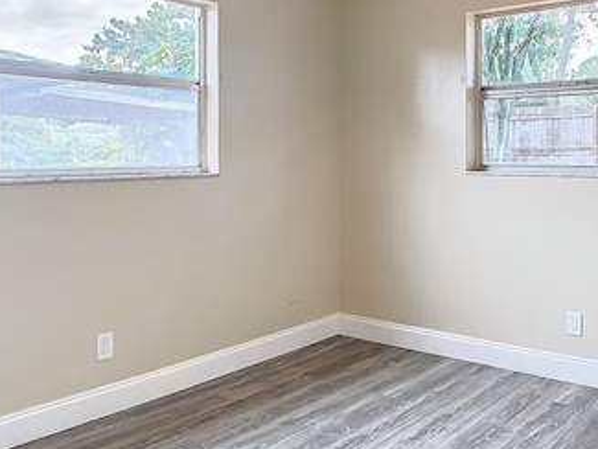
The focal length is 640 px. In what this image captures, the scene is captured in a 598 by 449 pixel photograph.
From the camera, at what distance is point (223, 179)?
3.81 m

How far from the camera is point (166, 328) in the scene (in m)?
3.61

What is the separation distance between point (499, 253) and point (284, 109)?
63.9 inches

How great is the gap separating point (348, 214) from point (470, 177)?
100 cm

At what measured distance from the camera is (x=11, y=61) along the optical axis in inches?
117

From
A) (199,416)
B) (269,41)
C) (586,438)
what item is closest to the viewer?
(586,438)

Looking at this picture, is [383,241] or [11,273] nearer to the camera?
[11,273]

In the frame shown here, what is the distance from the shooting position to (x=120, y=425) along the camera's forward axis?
326 centimetres

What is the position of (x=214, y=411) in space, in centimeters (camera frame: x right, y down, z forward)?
(-40, 91, 338)

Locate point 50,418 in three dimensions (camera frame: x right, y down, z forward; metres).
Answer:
(-1.09, 0.85, 3.18)

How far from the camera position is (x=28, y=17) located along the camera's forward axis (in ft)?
9.90

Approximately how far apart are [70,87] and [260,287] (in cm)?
161

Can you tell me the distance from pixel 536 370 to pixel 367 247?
1.39 metres

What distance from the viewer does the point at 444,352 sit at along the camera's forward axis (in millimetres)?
4039

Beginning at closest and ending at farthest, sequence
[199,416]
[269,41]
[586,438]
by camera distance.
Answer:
[586,438] → [199,416] → [269,41]

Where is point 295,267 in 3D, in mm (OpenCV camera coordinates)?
(-6, 274, 4297)

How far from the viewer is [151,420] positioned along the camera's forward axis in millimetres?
3305

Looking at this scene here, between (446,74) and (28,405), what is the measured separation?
280 centimetres

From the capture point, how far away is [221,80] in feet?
12.2

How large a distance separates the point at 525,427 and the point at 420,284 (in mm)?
1340

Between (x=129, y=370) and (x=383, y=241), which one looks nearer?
(x=129, y=370)

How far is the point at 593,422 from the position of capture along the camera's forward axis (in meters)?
2.97

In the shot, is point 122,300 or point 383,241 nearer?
point 122,300
